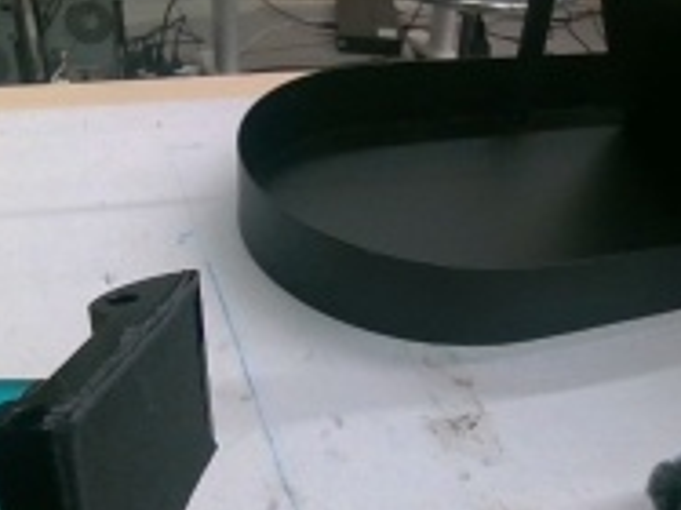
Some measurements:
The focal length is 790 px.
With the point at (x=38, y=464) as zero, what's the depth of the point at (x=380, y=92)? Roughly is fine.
~0.29 m.

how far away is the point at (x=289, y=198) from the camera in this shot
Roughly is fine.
~0.31 m.

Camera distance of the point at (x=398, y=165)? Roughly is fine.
~0.34 m.

